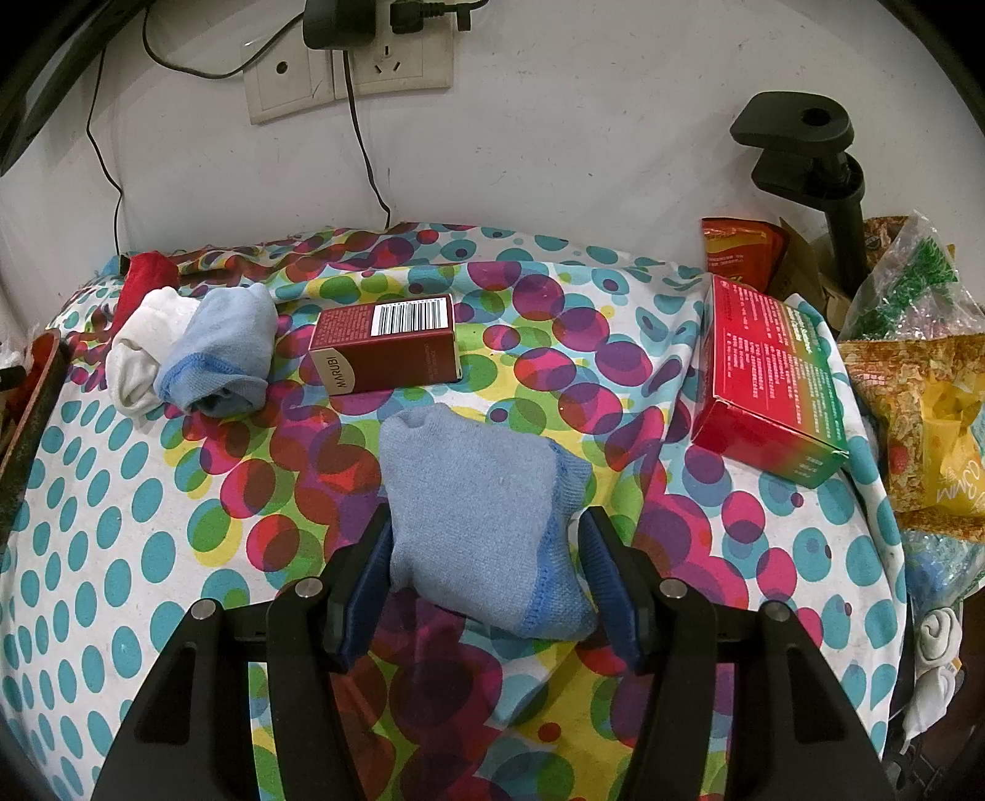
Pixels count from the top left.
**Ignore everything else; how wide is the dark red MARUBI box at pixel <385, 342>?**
1.5 in

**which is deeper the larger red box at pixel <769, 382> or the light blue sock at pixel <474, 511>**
The larger red box

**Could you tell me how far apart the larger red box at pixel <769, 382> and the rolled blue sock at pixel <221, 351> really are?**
9.1 in

